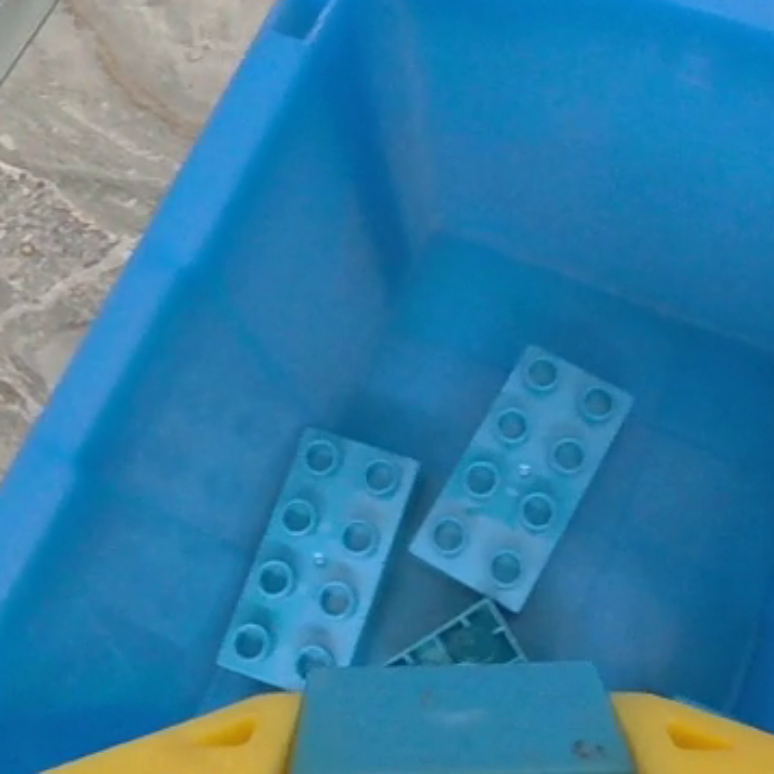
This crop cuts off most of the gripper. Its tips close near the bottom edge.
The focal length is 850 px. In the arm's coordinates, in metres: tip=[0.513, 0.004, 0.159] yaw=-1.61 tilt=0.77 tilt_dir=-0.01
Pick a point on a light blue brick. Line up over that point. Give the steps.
Light blue brick: pixel (462, 772)
Where the gripper would land: (458, 744)
Error right in the image ≈ 0.001 m
Error up in the image ≈ -0.002 m
Image right, in the arm's axes = (cos(yaw), sin(yaw)) = (cos(-1.61), sin(-1.61)) = (-0.039, -0.999)
Image up, in the arm's axes = (-sin(yaw), cos(yaw)) = (0.999, -0.039)
Move = error right × image right + error up × image up = 0.001 × (-0.039, -0.999) + (-0.002) × (0.999, -0.039) = (-0.002, -0.001) m
Target = tip + move = (0.513, 0.004) + (-0.002, -0.001) = (0.511, 0.003) m
Distance to move = √((-0.002)² + (-0.001)²) = 0.002 m
Lined up already (within 0.02 m)? 0.002 < 0.02, so yes
